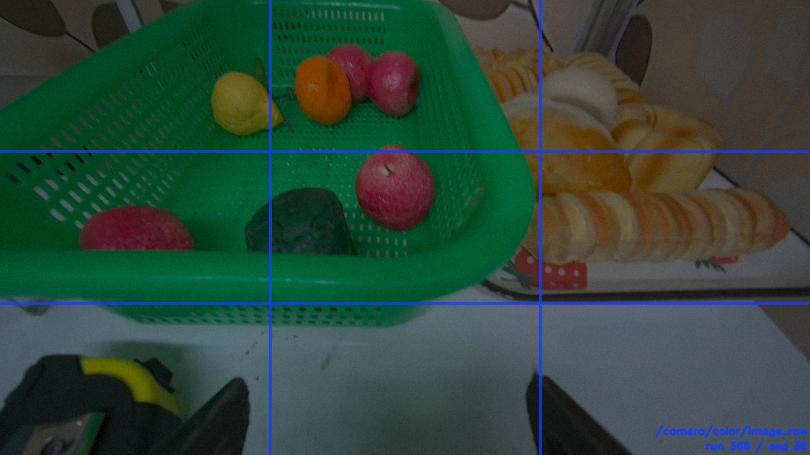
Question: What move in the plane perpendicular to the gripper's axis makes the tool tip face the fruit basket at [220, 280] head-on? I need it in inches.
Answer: 2.1 inches to the left; 1.0 inches up

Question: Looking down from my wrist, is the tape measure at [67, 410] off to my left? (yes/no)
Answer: yes

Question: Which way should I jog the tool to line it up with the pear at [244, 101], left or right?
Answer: left

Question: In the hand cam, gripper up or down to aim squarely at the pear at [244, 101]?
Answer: up

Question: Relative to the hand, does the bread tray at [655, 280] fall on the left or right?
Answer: right

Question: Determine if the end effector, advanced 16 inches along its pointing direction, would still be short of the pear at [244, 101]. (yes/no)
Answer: no

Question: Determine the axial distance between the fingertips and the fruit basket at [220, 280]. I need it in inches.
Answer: about 0.8 inches

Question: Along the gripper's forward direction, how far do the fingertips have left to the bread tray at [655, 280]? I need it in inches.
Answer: about 4.3 inches

